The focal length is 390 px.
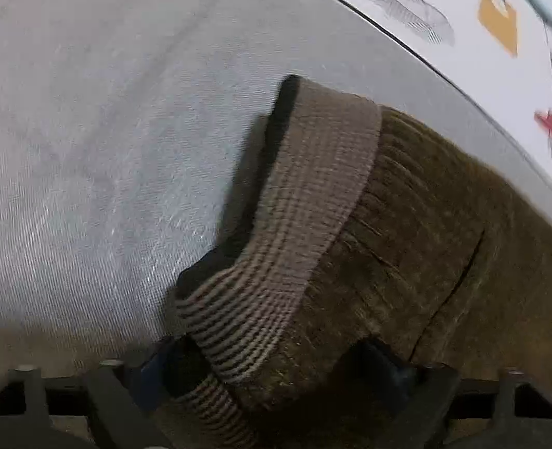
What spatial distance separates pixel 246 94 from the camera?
193 millimetres

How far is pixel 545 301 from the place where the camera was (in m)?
0.203

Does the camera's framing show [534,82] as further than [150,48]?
Yes

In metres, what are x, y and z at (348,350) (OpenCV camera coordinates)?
(0.026, 0.045, 0.134)

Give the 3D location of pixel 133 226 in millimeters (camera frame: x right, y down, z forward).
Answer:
(-60, 0, 157)

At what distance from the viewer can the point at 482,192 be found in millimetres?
169

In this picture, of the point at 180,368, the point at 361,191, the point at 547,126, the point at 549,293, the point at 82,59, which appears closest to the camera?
the point at 180,368

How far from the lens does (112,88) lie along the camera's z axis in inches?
6.67

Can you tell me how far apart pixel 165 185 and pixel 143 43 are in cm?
8.4

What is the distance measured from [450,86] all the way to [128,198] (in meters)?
0.236

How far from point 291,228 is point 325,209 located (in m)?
0.015

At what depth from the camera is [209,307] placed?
12.9 cm

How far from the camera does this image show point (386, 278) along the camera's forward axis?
147mm

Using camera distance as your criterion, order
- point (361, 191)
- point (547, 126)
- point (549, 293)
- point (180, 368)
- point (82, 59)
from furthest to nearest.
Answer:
point (547, 126)
point (549, 293)
point (82, 59)
point (361, 191)
point (180, 368)

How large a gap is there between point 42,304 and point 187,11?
0.173 meters

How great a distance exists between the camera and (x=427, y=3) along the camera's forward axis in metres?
0.281

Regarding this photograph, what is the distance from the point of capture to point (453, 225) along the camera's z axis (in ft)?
0.527

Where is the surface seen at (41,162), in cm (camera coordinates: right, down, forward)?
(-10.5, -2.9, 14.9)

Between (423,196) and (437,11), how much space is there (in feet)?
0.761

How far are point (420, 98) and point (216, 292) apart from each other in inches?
7.61

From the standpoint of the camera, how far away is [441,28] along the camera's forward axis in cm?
27.6

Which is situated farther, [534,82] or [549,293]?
[534,82]

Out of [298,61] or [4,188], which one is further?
[298,61]
